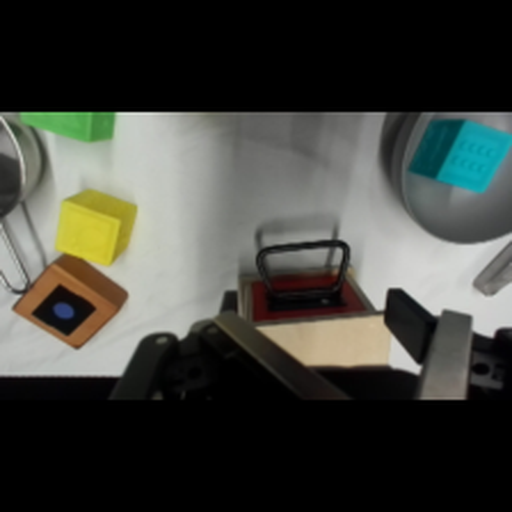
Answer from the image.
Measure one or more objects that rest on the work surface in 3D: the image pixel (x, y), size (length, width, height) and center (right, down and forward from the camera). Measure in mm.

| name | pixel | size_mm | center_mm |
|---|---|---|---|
| yellow block | [94, 227] | [63, 60, 52] | [-170, -34, 307] |

